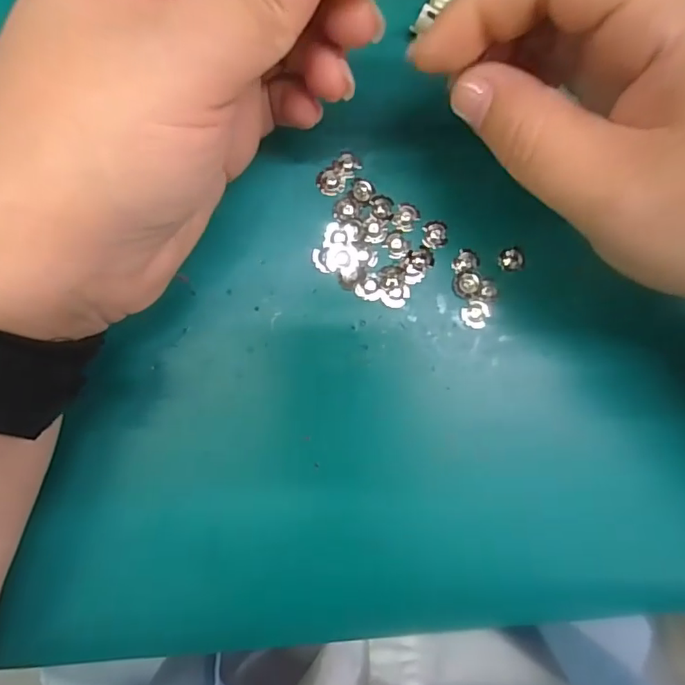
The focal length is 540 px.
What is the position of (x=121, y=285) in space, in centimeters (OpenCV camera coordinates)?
(-5.6, -1.5, 13.8)

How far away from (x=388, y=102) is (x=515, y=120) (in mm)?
74

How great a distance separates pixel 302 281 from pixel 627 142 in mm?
112

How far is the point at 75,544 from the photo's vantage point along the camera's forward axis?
19.2 cm

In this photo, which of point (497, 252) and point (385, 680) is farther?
point (385, 680)

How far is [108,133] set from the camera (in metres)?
0.111

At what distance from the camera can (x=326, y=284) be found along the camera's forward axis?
200mm

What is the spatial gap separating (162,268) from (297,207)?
0.067 meters

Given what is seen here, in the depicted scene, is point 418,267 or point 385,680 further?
point 385,680

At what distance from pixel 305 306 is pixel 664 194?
4.62 inches

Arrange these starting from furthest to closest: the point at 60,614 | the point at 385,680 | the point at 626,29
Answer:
1. the point at 385,680
2. the point at 60,614
3. the point at 626,29

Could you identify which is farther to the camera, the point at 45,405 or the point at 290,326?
the point at 290,326

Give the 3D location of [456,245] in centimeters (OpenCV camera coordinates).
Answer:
(4.3, -3.7, 20.6)

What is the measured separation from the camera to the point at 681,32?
0.112m

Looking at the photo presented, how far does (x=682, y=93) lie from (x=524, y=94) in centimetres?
3.7

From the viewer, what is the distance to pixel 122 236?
0.400 ft

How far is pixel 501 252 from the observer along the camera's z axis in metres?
0.206

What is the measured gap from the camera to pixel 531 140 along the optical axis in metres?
0.139

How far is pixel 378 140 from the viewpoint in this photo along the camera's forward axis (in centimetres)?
20.5

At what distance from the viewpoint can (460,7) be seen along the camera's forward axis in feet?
0.449

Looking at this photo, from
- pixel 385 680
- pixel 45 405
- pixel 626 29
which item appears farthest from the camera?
pixel 385 680

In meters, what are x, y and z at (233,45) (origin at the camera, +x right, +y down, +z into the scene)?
(-0.024, -0.065, 0.118)

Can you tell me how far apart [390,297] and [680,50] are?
111mm
